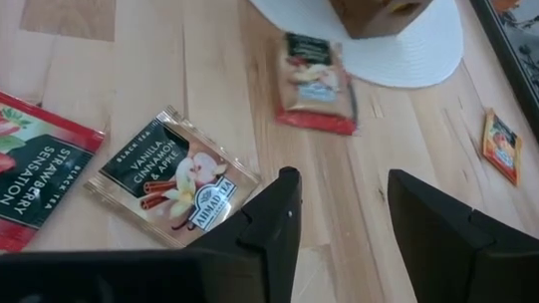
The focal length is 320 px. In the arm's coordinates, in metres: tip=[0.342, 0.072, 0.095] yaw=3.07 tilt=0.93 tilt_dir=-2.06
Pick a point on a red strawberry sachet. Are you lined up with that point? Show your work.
Red strawberry sachet: pixel (31, 178)
Where the gripper would land if it went straight down: (242, 227)
Offset right in the picture ≈ -0.108 m
Offset up in the picture ≈ 0.013 m
Picture right, in the arm's axes = (cos(yaw), sin(yaw)) = (cos(3.07), sin(3.07)) = (-0.997, 0.072)
Picture up, in the arm's axes = (-sin(yaw), cos(yaw)) = (-0.072, -0.997)
Move = offset right × picture right + offset up × picture up = -0.108 × (-0.997, 0.072) + 0.013 × (-0.072, -0.997) = (0.107, -0.021) m
Goal = tip + move = (0.342, 0.072) + (0.107, -0.021) = (0.449, 0.051) m
Length of the move = √(0.107² + (-0.021)²) = 0.109 m
Lined up (within 0.02 m)? 0.109 ≥ 0.02, so no
